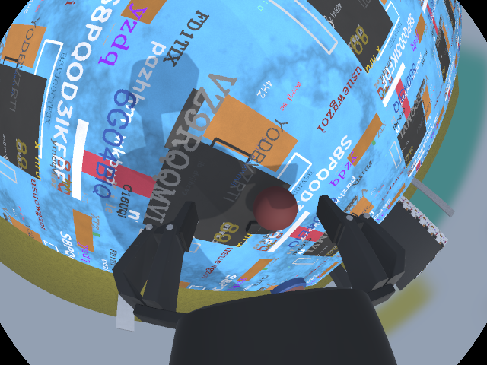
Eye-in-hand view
Could you estimate how far the plug is from the fingertips of the gripper? In m, please. Answer in JSON.
Answer: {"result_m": 0.076}
left/right distance from the fingertips to the ball
In m, please. Answer in JSON. Use signs: + is right.
Answer: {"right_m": 0.015}
Distance, please: fingertips to pixel <116, 188>. In m, please. Answer in JSON.
Answer: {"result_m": 0.130}
I need the distance from the fingertips to pixel <128, 176>. In m, please. Answer in JSON.
Answer: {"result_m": 0.116}
Are the gripper fingertips closer than 0.06 meters to pixel <262, 13>? Answer in JSON.
Answer: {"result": false}
The ball is how far from the camera? In m, please. Answer in JSON.
Answer: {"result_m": 0.146}
